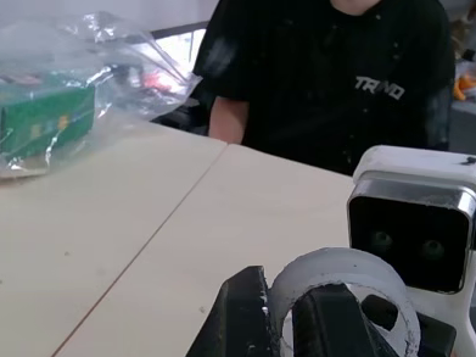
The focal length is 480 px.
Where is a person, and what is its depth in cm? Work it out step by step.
Location: (329, 50)
Edges: (195, 63), (454, 63)
Size in pixels = 454 - 195 = 259 px
Actual size ~ 47.5 cm
Depth = focal length * actual size / size in pixels = 480 * 47.5 / 259 = 88.0 cm
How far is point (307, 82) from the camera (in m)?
0.884
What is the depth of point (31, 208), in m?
0.466
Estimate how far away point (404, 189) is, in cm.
15.4
